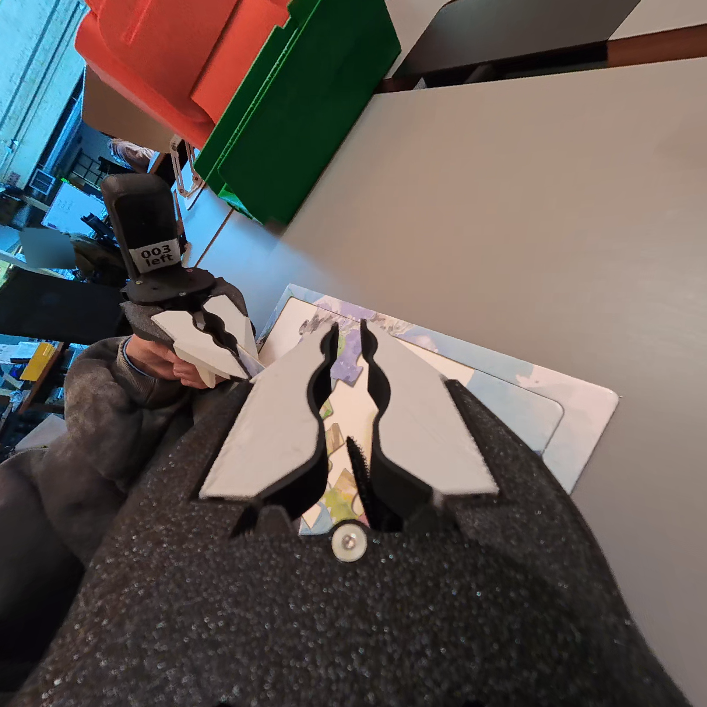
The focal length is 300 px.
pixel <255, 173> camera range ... 13.8 in
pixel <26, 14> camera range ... 154.3 in
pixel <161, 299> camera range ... 9.8 in
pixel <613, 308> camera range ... 5.4 in
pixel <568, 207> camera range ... 6.6 in
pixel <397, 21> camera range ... 16.5 in
